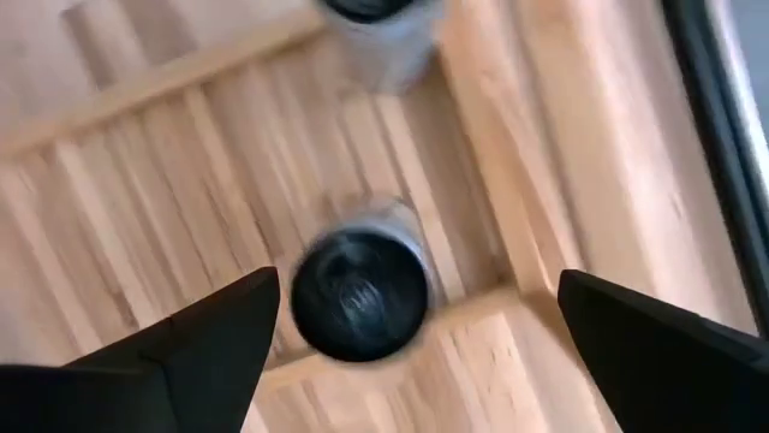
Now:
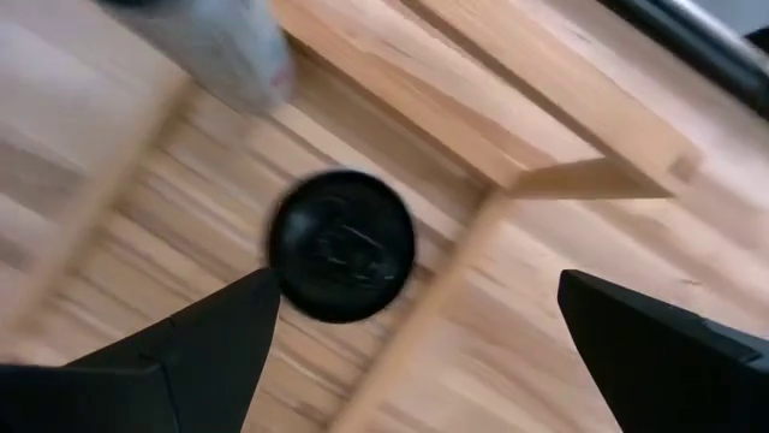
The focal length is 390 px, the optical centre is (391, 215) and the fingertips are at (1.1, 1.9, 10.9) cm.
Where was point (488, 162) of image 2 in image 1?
[519, 253]
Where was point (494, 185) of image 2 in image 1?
[512, 278]
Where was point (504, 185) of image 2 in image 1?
[520, 284]
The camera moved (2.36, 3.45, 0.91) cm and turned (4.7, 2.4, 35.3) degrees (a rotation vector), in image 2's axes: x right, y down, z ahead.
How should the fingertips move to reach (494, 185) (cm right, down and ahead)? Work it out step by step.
In image 1: (512, 278)
Lens distortion: small
Corrected for the turn = (512, 278) rotated by (-4.7, -2.4, -35.3) degrees = (520, 231)
Disparity in y = 231 - 185 = 46 px
Pixels from centre = 231 - 215 = 16 px
Depth = (focal length * move down - pixels from centre * move ahead) / disparity = (390 * 3.45 - 16 * 0.91) / 46 = (1345.5 - 14.56) / 46 = 1330.94 / 46 = 28.9 cm
Right of the camera = (x - centre x) * depth / focal length = (494 - 391) * 28.9 / 390 = 7.6 cm
Down from the camera = (y - centre y) * depth / focal length = (185 - 215) * 28.9 / 390 = -2.2 cm
From the fingertips = (right, down, depth) - fingertips = (7.6, -2.2, 28.9) - (1.1, 1.9, 10.9) = (6.5, -4.1, 18.0) cm
Between the fingers? no
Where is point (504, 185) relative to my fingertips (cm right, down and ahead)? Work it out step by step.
In image 1: (520, 284)
Lens distortion: small
Corrected for the turn = (520, 284) rotated by (-4.7, -2.4, -35.3) degrees = (530, 232)
Disparity in y = 232 - 185 = 47 px
Pixels from centre = 232 - 215 = 17 px
Depth = (focal length * move down - pixels from centre * move ahead) / disparity = (390 * 3.45 - 17 * 0.91) / 47 = (1345.5 - 15.47) / 47 = 1330.03 / 47 = 28.3 cm
Right of the camera = (x - centre x) * depth / focal length = (504 - 391) * 28.3 / 390 = 8.2 cm
Down from the camera = (y - centre y) * depth / focal length = (185 - 215) * 28.3 / 390 = -2.2 cm
From the fingertips = (right, down, depth) - fingertips = (8.2, -2.2, 28.3) - (1.1, 1.9, 10.9) = (7.1, -4.1, 17.4) cm
Between the fingers? no
